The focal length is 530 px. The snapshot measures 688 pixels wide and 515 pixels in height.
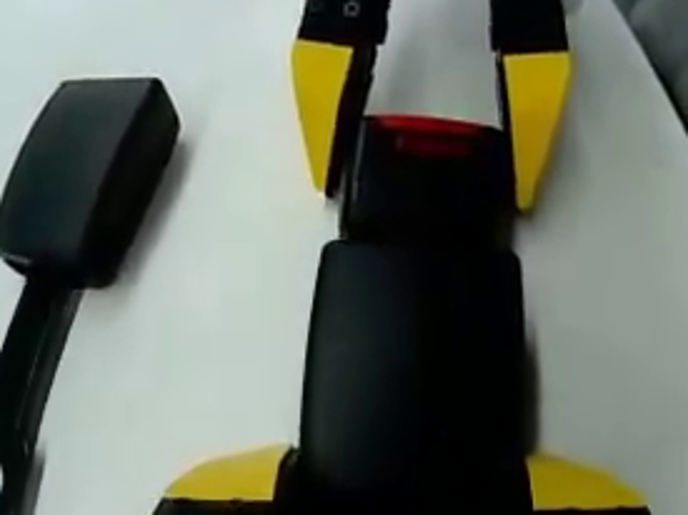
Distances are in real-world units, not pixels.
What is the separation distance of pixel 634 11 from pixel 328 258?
0.829 ft

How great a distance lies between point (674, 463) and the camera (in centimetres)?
11.8

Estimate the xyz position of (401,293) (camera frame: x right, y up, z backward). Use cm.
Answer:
(1.2, -0.8, -11.4)

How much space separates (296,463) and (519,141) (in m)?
0.110

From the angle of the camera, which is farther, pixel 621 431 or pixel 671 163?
pixel 671 163

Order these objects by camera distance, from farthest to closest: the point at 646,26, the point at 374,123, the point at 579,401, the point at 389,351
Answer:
the point at 646,26 > the point at 374,123 > the point at 579,401 > the point at 389,351

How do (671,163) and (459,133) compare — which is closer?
(459,133)

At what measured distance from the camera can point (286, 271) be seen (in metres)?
0.161

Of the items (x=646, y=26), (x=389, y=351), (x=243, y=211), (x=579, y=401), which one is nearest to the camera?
(x=389, y=351)

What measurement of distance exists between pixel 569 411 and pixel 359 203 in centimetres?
8.2

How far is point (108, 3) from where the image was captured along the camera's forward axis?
265 millimetres

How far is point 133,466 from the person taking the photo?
5.06 inches

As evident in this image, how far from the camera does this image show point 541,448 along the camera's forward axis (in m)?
0.126

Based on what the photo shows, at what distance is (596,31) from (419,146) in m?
0.157

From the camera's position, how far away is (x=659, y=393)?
13.0 centimetres

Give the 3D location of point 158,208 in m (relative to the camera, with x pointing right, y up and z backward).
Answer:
(-0.065, 0.016, -0.176)

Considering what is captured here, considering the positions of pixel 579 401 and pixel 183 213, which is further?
pixel 183 213

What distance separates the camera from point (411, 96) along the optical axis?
0.665 feet

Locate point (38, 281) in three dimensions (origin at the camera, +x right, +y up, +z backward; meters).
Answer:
(-0.099, -0.010, -0.152)

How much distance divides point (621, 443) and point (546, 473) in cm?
4.6

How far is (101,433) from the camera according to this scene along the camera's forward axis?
134 mm

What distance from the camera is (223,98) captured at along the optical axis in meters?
0.207

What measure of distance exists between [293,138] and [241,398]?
98 millimetres
